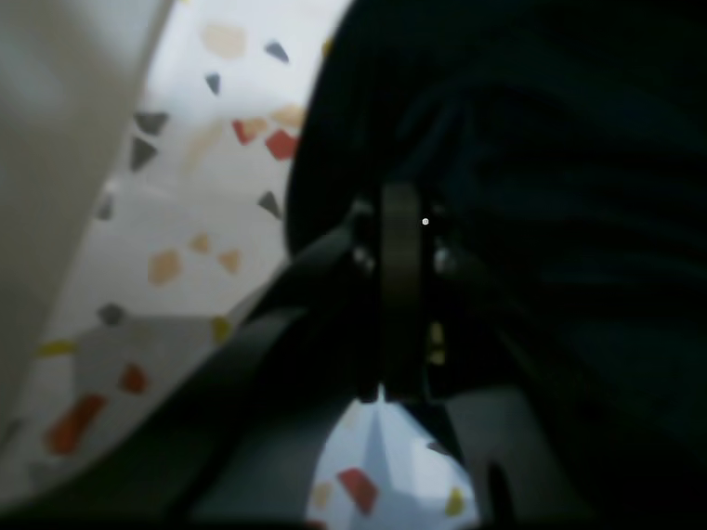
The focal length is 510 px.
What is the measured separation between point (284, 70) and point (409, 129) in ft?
0.15

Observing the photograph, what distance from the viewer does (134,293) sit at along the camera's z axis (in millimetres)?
158

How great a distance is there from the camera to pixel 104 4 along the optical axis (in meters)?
0.17

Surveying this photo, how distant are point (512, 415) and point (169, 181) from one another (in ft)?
0.41

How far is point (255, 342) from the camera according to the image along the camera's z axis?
2.96 inches

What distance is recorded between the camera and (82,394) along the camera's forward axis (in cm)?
16.0

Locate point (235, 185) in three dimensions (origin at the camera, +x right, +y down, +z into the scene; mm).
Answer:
(-36, -25, 158)

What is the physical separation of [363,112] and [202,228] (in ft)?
0.20

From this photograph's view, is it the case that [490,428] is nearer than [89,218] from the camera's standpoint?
Yes

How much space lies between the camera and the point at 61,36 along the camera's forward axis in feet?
0.55

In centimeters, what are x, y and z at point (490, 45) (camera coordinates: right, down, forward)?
(4.1, -6.6, 14.6)

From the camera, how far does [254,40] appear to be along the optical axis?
0.515ft

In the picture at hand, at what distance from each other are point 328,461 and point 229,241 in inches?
2.88

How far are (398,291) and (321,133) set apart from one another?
7.6 cm

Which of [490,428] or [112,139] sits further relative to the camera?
[112,139]

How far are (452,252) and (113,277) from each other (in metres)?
0.11

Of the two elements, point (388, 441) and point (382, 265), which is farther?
point (388, 441)

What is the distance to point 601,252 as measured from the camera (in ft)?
0.46

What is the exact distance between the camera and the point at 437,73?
0.485 ft

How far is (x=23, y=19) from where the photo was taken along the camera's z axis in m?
0.17

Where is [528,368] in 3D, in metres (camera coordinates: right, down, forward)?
(0.024, 0.014, 0.068)
